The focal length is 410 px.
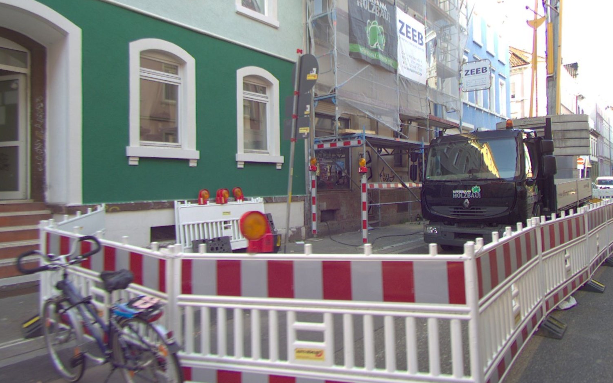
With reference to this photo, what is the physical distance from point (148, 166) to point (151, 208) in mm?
724

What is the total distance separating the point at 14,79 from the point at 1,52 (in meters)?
0.47

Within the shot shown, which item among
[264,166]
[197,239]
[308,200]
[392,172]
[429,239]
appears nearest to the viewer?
[197,239]

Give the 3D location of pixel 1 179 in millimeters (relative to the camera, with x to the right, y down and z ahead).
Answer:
(-5838, -222, 7790)

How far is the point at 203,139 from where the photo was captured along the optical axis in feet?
26.5

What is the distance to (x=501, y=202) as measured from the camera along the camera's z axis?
757 centimetres

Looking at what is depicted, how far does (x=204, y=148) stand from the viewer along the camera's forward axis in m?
8.06

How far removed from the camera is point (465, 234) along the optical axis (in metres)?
8.37

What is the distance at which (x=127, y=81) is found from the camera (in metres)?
6.90

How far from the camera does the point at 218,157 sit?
8.35 metres

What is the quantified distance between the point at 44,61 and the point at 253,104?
17.2ft

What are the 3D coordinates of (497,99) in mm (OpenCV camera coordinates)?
(10777, -5022, 22695)

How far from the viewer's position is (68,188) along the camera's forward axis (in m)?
6.31

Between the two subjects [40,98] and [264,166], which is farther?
[264,166]

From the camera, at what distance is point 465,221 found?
8387 mm

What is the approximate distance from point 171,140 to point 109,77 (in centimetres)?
200

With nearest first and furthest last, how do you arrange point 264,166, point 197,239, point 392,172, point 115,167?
point 115,167
point 197,239
point 264,166
point 392,172

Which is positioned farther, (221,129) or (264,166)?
(264,166)

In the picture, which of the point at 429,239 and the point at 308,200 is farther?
the point at 308,200

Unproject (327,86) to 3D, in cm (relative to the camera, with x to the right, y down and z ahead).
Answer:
(56, -270, 1075)

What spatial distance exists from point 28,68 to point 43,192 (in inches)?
79.4

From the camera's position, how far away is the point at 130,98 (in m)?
6.89

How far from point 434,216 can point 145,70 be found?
6344mm
